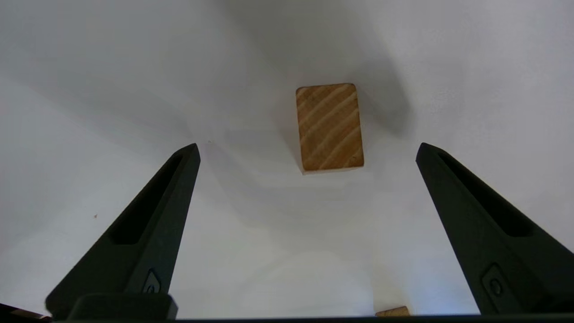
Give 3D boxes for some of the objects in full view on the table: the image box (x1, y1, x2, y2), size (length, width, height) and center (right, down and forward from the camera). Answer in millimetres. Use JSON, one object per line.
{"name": "wooden block", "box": [296, 83, 364, 171], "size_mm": [26, 24, 24], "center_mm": [17, -15, 119]}

